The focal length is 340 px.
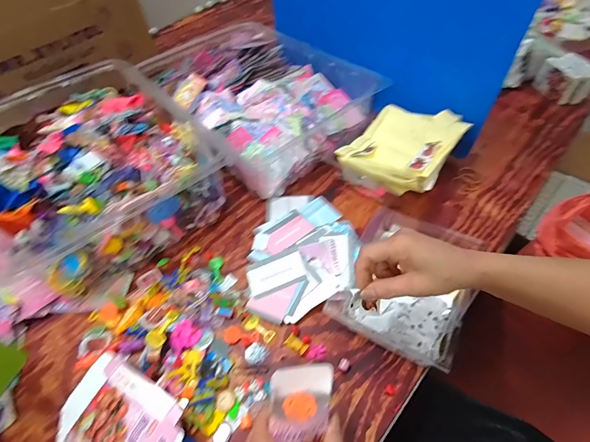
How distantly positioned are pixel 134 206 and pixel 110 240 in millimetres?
63

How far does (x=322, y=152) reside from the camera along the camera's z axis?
693mm

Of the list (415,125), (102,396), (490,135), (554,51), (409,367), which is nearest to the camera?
(102,396)

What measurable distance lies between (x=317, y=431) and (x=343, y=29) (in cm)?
80.7

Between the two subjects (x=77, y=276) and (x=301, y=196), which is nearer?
(x=77, y=276)

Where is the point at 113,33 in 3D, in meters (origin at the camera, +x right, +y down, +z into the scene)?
(-0.438, -0.454, 0.828)

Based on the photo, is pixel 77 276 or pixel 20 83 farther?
pixel 20 83

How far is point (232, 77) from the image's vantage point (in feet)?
2.390

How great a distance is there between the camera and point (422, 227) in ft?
1.749

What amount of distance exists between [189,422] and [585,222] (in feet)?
2.130

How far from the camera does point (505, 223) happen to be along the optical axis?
58.6 centimetres

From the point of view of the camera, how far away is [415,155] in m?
0.601

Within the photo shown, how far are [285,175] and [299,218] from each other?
89mm

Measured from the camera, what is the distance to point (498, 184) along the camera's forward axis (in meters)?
0.646

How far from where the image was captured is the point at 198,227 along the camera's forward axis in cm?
61.0

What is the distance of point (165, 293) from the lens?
0.533 metres

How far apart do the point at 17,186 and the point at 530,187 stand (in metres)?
0.852

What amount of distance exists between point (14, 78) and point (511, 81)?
1.174m

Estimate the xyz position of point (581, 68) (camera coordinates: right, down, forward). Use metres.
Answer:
(0.624, -0.332, 0.745)

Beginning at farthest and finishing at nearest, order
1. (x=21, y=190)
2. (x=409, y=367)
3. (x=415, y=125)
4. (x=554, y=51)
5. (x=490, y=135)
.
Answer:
(x=554, y=51)
(x=490, y=135)
(x=415, y=125)
(x=21, y=190)
(x=409, y=367)

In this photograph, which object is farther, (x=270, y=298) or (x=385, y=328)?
(x=270, y=298)

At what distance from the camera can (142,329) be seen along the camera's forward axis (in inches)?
19.32

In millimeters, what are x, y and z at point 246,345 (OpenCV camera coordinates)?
(-68, 174, 480)
